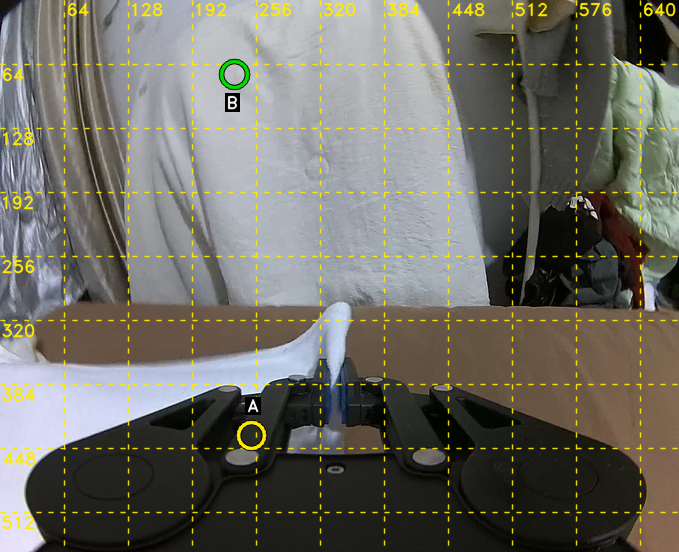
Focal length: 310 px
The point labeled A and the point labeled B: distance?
about 54 centimetres
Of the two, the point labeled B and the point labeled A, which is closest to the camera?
the point labeled A
